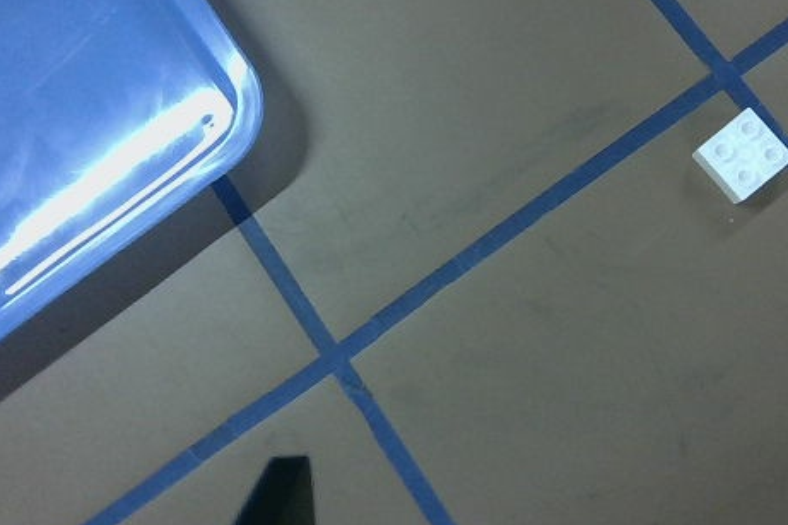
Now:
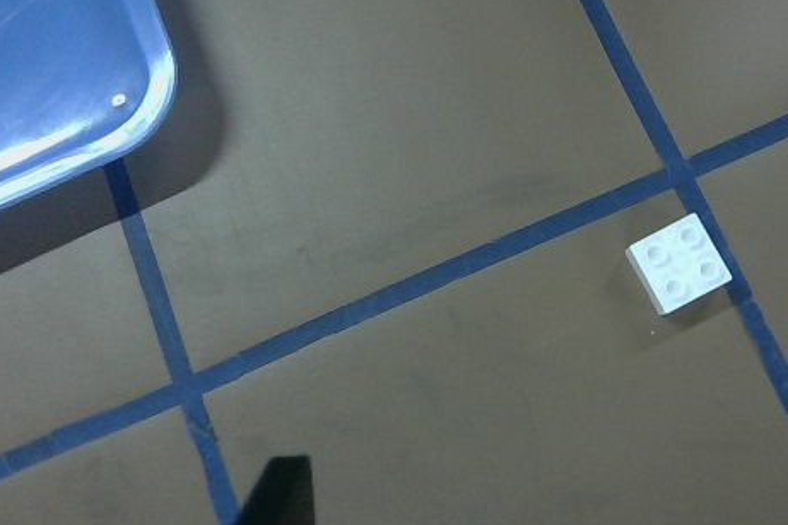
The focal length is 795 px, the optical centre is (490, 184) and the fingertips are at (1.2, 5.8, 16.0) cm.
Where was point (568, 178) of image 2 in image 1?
[626, 101]
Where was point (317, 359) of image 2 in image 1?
[442, 308]
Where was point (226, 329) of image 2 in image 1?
[355, 299]
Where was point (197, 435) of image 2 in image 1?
[354, 395]
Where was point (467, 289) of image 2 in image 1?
[559, 219]
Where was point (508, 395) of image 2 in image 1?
[616, 302]
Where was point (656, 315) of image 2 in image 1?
[731, 204]
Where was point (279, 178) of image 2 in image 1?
[368, 158]
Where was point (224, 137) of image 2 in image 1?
[310, 133]
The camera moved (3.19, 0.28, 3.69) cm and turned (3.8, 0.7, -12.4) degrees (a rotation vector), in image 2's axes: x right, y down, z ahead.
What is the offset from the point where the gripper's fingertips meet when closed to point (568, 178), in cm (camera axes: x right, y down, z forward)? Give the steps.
Same point in image 1: (626, 101)
Lens distortion: small
Without the rotation = (626, 101) rotated by (-3.8, -0.7, 12.4) degrees = (625, 184)
Shift in x = 625 − 568 = 57 px
Pixels from centre = 625 − 490 = 135 px
Depth = (focal length × move right − pixels from centre × move ahead) / shift = (795 × 3.19 − 135 × 3.69) / 57 = (2536.05 − 498.15) / 57 = 2037.9 / 57 = 35.8 cm
Right of the camera = (x − centre x) × depth / focal length = (568 − 490) × 35.8 / 795 = 3.5 cm
Down from the camera = (y − centre y) × depth / focal length = (178 − 184) × 35.8 / 795 = -0.3 cm
Offset = (right, down, depth) − fingertips = (3.5, -0.3, 35.8) − (1.2, 5.8, 16.0) = (2.3, -6.1, 19.8) cm
If I closed now, would that point be between the fingertips? no
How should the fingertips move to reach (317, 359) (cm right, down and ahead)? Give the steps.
Same point in image 1: (442, 308)
Lens distortion: small
Without the rotation = (442, 308) rotated by (-3.8, -0.7, 12.4) degrees = (400, 348)
Shift in x = 400 − 317 = 83 px
Pixels from centre = 400 − 490 = -90 px
Depth = (focal length × move right − pixels from centre × move ahead) / shift = (795 × 3.19 − (-90) × 3.69) / 83 = (2536.05 − (-332.1)) / 83 = 2868.15 / 83 = 34.6 cm
Right of the camera = (x − centre x) × depth / focal length = (317 − 490) × 34.6 / 795 = -7.5 cm
Down from the camera = (y − centre y) × depth / focal length = (359 − 184) × 34.6 / 795 = 7.6 cm
Offset = (right, down, depth) − fingertips = (-7.5, 7.6, 34.6) − (1.2, 5.8, 16.0) = (-8.7, 1.8, 18.6) cm
If I closed now, would that point be between the fingertips? no
